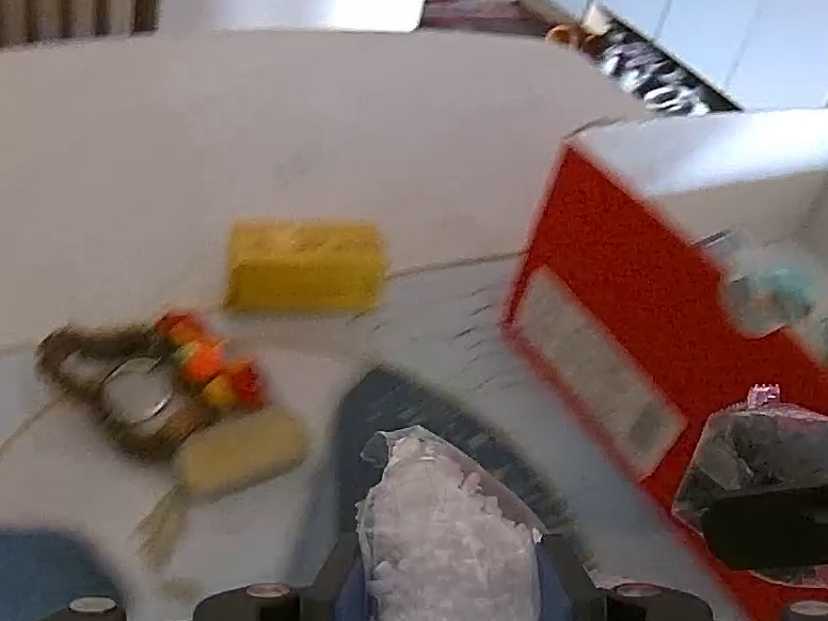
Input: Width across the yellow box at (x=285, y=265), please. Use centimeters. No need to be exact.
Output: Best guess: 4 cm.
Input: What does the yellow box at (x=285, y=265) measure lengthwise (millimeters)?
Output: Roughly 69 mm at its longest.
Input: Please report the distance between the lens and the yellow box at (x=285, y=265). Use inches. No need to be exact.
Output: It's about 13 in away.
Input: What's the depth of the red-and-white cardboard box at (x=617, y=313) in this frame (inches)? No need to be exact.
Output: Somewhere near 13 in.
